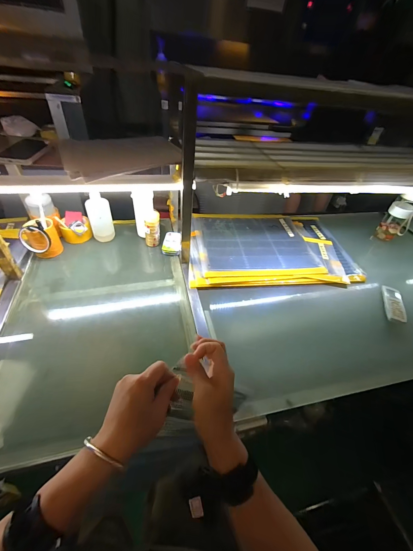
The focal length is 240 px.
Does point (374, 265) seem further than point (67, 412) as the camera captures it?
Yes

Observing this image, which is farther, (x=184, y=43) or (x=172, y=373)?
(x=184, y=43)

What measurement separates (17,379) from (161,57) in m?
2.081

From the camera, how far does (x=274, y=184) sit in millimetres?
676

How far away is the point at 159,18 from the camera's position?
1954 millimetres

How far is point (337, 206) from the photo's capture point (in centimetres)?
216.7

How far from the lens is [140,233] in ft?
2.930

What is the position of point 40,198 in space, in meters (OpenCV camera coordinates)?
(-0.520, -0.239, 0.760)

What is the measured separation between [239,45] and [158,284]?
8.169 feet

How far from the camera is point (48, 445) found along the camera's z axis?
1.511 ft

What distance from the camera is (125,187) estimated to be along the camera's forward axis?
31.03 inches

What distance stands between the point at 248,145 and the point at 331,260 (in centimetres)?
52.2

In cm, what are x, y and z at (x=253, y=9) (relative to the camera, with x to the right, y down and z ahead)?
(33.9, -191.9, 175.5)

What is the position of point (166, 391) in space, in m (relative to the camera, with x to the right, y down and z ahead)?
(-0.055, 0.158, 0.333)

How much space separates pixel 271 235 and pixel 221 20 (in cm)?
224.6

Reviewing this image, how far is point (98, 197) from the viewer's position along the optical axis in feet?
2.528

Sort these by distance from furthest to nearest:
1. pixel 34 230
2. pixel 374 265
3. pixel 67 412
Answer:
pixel 374 265
pixel 34 230
pixel 67 412

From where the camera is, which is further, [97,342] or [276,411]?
[97,342]

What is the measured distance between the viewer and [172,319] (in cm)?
67.4

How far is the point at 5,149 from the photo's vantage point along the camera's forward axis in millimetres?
667

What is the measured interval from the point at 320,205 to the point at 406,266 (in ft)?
3.152

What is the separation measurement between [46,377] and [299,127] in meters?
2.024

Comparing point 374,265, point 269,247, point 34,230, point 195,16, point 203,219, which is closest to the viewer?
point 34,230
